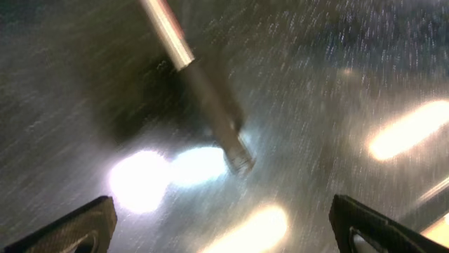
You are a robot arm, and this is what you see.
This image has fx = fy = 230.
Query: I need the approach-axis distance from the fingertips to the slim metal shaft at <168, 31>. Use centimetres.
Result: 7.8 centimetres
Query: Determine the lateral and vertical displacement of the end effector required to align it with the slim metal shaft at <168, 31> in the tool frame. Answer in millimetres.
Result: 35 millimetres to the left; 59 millimetres up
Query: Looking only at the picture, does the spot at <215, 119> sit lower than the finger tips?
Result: no
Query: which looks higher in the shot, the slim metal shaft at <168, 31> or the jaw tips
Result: the slim metal shaft at <168, 31>
